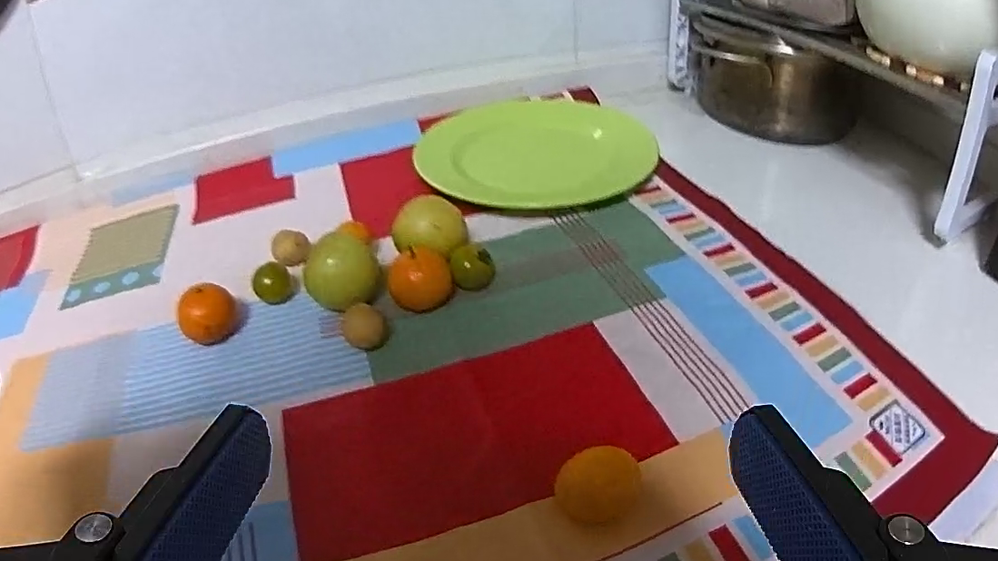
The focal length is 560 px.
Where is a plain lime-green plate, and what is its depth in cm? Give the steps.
Position in the image: (515, 155)
Edges: (414, 155), (657, 155)
Size in pixels = 657 - 414 = 243 px
True size ≈ 21.7 cm
Distance = focal length × true size / size in pixels = 560 × 21.7 / 243 = 50.0 cm
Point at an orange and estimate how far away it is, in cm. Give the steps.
Position in the image: (419, 278)
Edges: (387, 279), (451, 279)
Size in pixels = 451 - 387 = 64 px
True size ≈ 4.0 cm
Distance = focal length × true size / size in pixels = 560 × 4.0 / 64 = 35.0 cm
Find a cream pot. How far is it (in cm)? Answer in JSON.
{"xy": [933, 0], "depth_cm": 30.4}
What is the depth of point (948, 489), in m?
0.198
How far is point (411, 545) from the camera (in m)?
0.218
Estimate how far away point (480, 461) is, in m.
0.255
